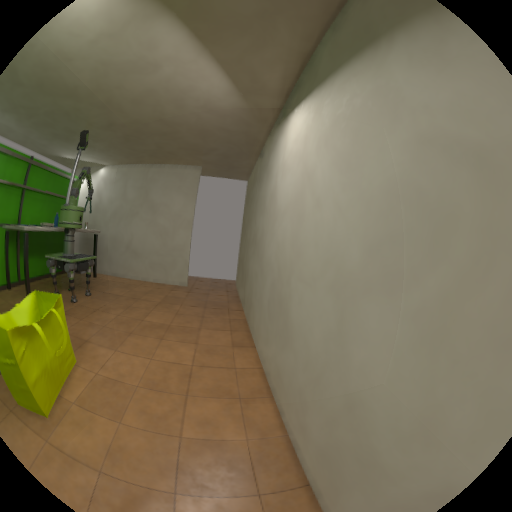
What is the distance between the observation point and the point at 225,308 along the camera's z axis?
2356 mm

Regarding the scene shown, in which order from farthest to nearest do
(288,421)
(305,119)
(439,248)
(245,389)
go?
(245,389), (305,119), (288,421), (439,248)

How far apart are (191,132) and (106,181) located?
2.275 m

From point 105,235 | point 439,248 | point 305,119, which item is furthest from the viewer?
point 105,235

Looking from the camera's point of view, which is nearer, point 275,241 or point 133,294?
point 275,241

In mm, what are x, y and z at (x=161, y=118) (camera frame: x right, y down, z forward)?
(-1037, -1510, 1502)

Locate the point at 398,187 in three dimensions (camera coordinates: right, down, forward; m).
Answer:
(0.313, -0.150, 0.312)

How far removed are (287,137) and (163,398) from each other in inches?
72.10

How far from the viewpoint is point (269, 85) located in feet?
3.480

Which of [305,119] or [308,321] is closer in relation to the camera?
[308,321]

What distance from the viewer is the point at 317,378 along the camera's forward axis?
0.533 m

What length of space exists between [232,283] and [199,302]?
4.830 ft

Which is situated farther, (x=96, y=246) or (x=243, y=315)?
(x=96, y=246)

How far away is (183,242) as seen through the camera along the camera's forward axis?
3.063 meters

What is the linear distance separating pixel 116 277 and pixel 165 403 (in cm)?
301.2

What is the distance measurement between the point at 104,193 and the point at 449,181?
425.0cm

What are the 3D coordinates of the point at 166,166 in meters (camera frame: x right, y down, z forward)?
(-1.616, -1.616, 2.881)

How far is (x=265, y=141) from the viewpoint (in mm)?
2029

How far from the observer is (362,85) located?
361 mm

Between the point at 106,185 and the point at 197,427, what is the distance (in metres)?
3.992

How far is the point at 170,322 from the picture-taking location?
1.683 meters

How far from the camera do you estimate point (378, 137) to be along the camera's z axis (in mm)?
353

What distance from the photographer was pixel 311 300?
68.3 centimetres
